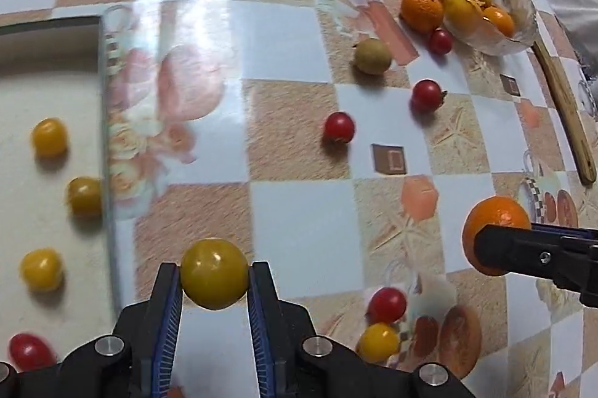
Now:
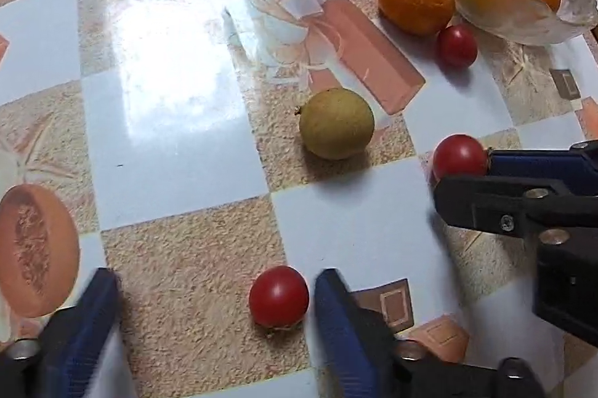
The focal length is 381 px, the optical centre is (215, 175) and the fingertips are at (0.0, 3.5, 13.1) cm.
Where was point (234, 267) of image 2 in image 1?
[313, 114]
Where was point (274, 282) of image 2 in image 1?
[339, 117]
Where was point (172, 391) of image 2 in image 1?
[271, 175]
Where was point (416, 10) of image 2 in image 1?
[420, 16]
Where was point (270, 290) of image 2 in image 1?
[337, 120]
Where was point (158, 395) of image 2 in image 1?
[263, 177]
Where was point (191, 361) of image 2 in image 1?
[285, 159]
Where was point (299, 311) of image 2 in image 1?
[350, 137]
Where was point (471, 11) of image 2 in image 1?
[453, 26]
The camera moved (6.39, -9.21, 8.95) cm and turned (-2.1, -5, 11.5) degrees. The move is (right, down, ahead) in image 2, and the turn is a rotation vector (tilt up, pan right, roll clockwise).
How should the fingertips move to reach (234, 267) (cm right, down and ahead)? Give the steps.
Match in image 1: (313, 114)
Lens distortion: small
Corrected for the turn = (313, 114) rotated by (2.1, 5, -11.5) degrees = (334, 76)
Parallax in y = 76 - 267 = -191 px
Pixels from centre = 76 - 175 = -99 px
Depth = (focal length · move down - pixels from centre · move ahead) / parallax = (381 · (-9.21) - (-99) · 8.95) / (-191) = (-3509.01 - (-886.05)) / (-191) = -2622.96 / (-191) = 13.7 cm
Right of the camera = (x - centre x) · depth / focal length = (234 - 215) · 13.7 / 381 = 0.7 cm
Down from the camera = (y - centre y) · depth / focal length = (267 - 175) · 13.7 / 381 = 3.3 cm
Offset = (right, down, depth) - fingertips = (0.7, 3.3, 13.7) - (0.0, 3.5, 13.1) = (0.7, -0.2, 0.6) cm
Is that point where the fingertips would close? maybe
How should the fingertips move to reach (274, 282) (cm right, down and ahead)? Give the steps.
Match in image 1: (339, 117)
Lens distortion: small
Corrected for the turn = (339, 117) rotated by (2.1, 5, -11.5) degrees = (362, 73)
Parallax in y = 73 - 282 = -209 px
Pixels from centre = 73 - 175 = -102 px
Depth = (focal length · move down - pixels from centre · move ahead) / parallax = (381 · (-9.21) - (-102) · 8.95) / (-209) = (-3509.01 - (-912.9)) / (-209) = -2596.11 / (-209) = 12.4 cm
Right of the camera = (x - centre x) · depth / focal length = (274 - 215) · 12.4 / 381 = 1.9 cm
Down from the camera = (y - centre y) · depth / focal length = (282 - 175) · 12.4 / 381 = 3.5 cm
Offset = (right, down, depth) - fingertips = (1.9, 3.5, 12.4) - (0.0, 3.5, 13.1) = (1.9, 0.0, -0.7) cm
Is that point where the fingertips would close? maybe
